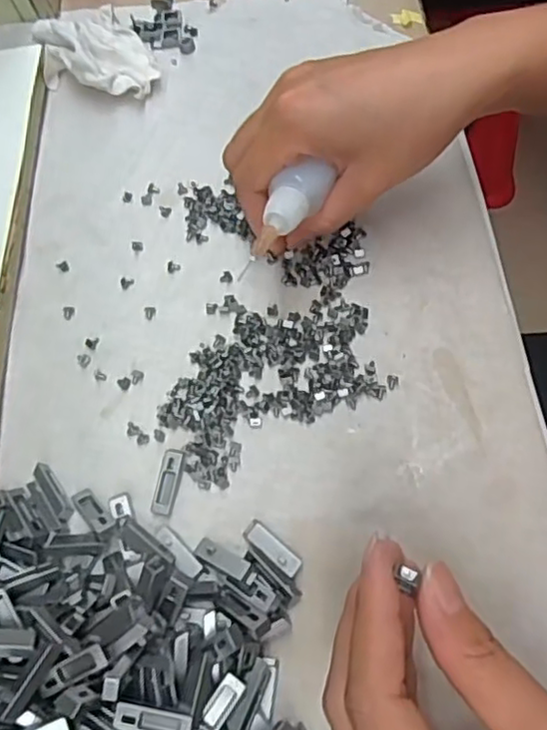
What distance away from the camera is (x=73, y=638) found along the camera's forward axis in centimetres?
23.4

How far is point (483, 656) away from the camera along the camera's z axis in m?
0.178

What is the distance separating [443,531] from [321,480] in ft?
0.165

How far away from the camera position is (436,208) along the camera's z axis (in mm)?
312

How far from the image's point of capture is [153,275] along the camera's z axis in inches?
12.34

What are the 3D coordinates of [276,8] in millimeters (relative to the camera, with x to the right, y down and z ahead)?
(2, -214, 375)

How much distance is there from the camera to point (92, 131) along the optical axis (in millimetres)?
357

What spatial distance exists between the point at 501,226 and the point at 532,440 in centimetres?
93.7

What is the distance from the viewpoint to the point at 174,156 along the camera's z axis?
341 millimetres

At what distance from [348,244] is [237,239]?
55mm

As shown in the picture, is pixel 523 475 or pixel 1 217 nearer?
pixel 523 475

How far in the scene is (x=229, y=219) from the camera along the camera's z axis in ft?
1.046

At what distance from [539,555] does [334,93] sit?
0.624 feet

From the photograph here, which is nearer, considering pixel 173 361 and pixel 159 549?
pixel 159 549

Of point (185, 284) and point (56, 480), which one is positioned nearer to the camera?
point (56, 480)

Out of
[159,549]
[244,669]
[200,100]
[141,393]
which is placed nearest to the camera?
[244,669]

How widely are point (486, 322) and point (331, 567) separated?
0.121m

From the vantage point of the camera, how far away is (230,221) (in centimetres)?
31.9

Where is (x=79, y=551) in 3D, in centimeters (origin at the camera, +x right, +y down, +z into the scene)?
(-7.3, 7.0, 26.5)

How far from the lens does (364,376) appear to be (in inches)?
11.00

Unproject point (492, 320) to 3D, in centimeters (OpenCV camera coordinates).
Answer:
(9.7, -2.0, 28.2)

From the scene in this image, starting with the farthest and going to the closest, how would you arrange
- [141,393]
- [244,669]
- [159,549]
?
[141,393] → [159,549] → [244,669]

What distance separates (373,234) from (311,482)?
12.0 centimetres
